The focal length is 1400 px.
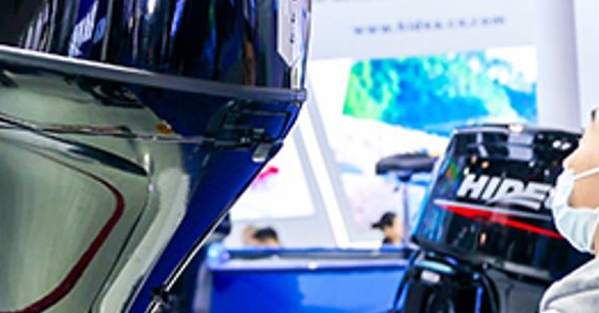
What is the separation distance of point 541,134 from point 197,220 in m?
1.47

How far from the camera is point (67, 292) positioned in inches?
55.2

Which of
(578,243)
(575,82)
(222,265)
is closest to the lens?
(578,243)

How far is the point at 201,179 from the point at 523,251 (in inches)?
54.9

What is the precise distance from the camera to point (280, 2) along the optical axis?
1427 millimetres

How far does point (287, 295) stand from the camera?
6.85 metres

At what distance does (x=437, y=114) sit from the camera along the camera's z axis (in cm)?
1180

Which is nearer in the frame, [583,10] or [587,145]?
[587,145]

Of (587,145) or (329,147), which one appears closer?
(587,145)

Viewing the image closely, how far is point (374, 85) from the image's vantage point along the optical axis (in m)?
12.0

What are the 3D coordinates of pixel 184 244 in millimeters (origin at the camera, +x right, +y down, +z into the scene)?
(-119, 92, 1462)

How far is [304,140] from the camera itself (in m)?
12.0

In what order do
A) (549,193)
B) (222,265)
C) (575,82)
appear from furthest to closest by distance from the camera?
(222,265) > (575,82) > (549,193)

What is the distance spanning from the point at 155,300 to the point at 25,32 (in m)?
0.34

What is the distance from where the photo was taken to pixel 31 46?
1283 mm

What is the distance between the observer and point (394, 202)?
41.4ft

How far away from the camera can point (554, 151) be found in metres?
2.75

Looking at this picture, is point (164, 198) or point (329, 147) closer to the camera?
point (164, 198)

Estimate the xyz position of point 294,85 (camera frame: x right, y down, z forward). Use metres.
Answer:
(-0.01, -0.07, 1.47)

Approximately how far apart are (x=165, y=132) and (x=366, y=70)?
10.7 metres

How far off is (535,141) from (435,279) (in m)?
0.35

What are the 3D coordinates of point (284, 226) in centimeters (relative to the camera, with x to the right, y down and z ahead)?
(-13, 61, 1227)
